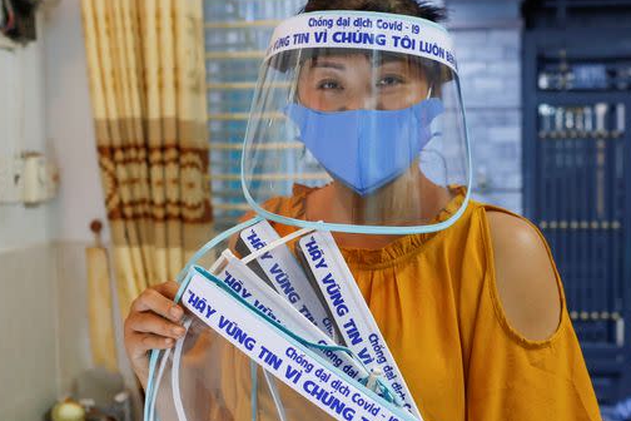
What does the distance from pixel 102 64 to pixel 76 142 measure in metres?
0.29

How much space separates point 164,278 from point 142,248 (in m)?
0.11

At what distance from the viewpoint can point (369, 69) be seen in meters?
0.85

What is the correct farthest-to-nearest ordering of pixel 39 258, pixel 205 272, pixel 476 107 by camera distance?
1. pixel 476 107
2. pixel 39 258
3. pixel 205 272

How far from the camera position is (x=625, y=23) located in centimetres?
523

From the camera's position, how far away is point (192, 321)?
2.74 ft

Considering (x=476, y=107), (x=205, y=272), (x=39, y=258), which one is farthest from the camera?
(x=476, y=107)

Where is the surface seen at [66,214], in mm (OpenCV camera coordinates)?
(-742, 14, 2561)

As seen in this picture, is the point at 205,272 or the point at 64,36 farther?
the point at 64,36

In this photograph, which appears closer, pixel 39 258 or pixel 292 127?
pixel 292 127

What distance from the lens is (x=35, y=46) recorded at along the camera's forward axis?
2467mm

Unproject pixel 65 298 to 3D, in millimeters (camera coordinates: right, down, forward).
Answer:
(-745, 264, 2554)

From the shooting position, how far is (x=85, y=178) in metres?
2.56

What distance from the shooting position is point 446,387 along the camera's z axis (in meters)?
0.87

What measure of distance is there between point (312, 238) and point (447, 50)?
251 millimetres

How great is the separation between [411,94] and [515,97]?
14.7 ft

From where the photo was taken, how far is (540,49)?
5.13 meters

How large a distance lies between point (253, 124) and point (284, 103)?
2.2 inches

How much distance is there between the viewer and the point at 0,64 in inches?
90.0

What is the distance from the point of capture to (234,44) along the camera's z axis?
8.41 ft

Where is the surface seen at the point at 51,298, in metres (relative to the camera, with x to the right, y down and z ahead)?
(-0.77, 0.26, 2.52)

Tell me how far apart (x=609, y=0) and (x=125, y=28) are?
3764mm

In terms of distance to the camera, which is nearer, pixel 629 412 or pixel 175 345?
pixel 175 345
